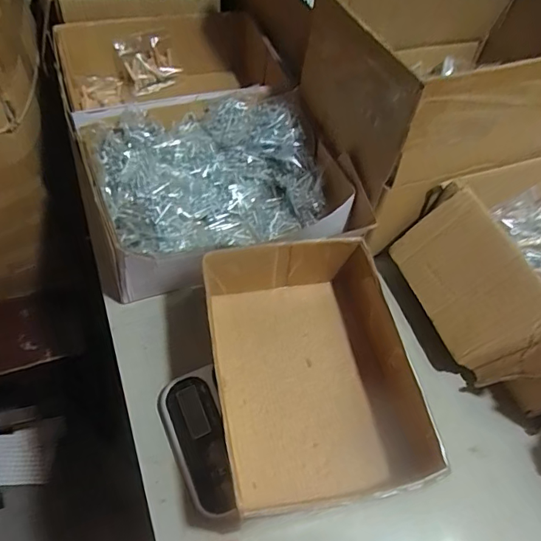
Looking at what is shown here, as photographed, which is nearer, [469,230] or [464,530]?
[464,530]

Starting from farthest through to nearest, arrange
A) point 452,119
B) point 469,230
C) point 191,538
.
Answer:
point 469,230
point 452,119
point 191,538

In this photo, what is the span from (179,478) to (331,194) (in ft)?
1.263

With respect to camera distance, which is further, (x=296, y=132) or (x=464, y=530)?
(x=296, y=132)

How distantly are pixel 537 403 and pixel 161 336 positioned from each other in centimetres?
41.3

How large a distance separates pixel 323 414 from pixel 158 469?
0.167 meters

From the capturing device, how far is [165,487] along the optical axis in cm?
44.8

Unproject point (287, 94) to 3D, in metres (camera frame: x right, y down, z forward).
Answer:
(0.023, -0.232, 0.647)

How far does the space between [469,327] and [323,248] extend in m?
0.178

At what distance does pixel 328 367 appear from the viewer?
493mm

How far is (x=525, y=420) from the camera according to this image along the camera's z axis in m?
0.504

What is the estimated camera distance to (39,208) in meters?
0.778

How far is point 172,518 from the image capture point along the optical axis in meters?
0.434

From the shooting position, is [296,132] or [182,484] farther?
[296,132]

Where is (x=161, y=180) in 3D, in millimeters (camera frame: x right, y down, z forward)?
(-126, -104, 564)

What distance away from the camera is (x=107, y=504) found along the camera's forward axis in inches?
46.82

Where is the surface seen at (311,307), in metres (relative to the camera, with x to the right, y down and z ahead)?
(0.046, 0.042, 0.535)

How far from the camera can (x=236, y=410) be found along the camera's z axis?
45.5cm

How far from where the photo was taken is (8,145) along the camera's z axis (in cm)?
67.6

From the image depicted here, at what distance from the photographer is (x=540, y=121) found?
1.774 feet

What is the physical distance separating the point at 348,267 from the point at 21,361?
62.2cm

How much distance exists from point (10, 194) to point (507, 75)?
0.674 m

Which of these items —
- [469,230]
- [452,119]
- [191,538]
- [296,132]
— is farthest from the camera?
[296,132]
